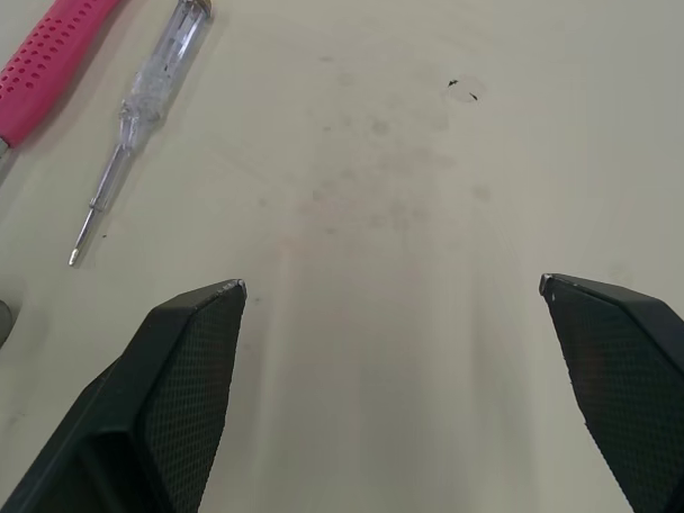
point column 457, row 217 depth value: 170mm.
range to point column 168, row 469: 63mm.
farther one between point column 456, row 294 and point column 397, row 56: Point column 397, row 56.
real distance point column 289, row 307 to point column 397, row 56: 126mm.
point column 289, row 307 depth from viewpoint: 152mm.
